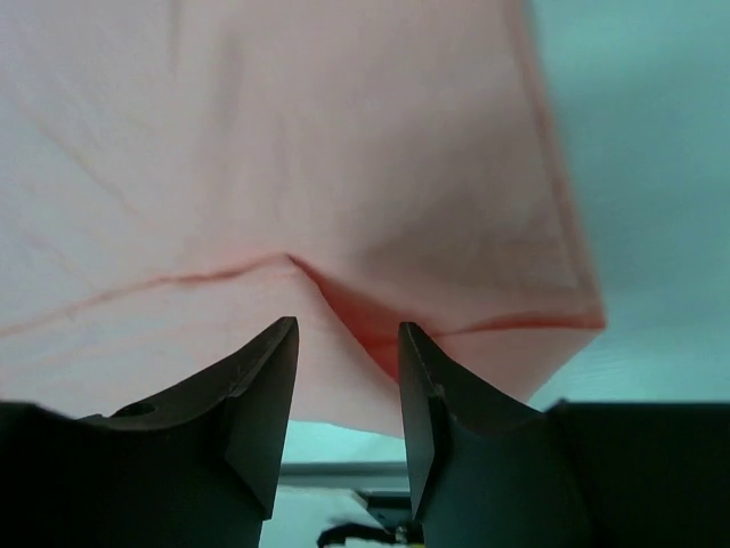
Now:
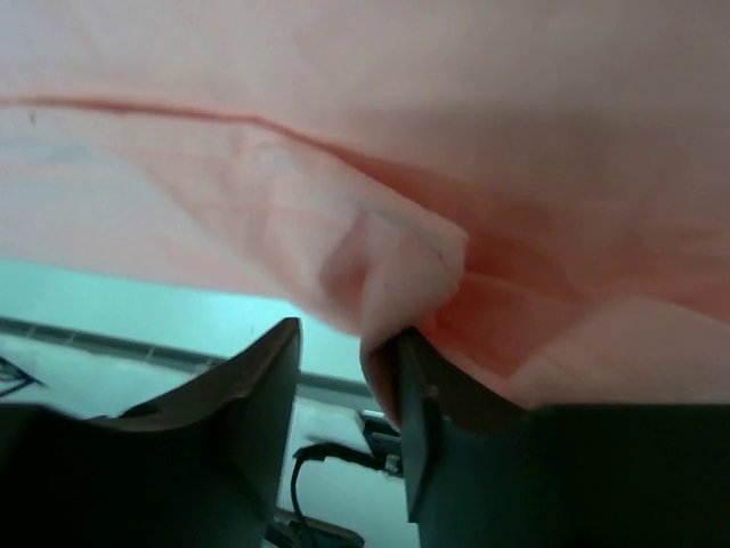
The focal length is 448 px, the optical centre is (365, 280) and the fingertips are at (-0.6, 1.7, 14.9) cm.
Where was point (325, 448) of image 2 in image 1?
[345, 528]
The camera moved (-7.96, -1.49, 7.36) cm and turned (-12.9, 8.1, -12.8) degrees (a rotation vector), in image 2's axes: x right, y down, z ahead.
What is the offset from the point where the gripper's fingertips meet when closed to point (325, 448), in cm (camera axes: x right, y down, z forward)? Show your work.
Same point in image 1: (345, 528)
Lens distortion: small
Without the rotation = (345, 528) rotated by (12.9, -8.1, 12.8) degrees = (245, 397)
Shift in x = 245 - 325 = -80 px
Pixels from centre = 245 - 365 = -120 px
Depth = (focal length × move right - pixels from centre × move ahead) / shift = (448 × (-7.96) - (-120) × 7.36) / (-80) = (-3566.08 - (-883.2)) / (-80) = -2682.88 / (-80) = 33.5 cm
Right of the camera = (x - centre x) × depth / focal length = (325 - 365) × 33.5 / 448 = -3.0 cm
Down from the camera = (y - centre y) × depth / focal length = (448 - 280) × 33.5 / 448 = 12.6 cm
Offset = (right, down, depth) - fingertips = (-3.0, 12.6, 33.5) - (-0.6, 1.7, 14.9) = (-2.4, 10.9, 18.6) cm
Between the fingers? no
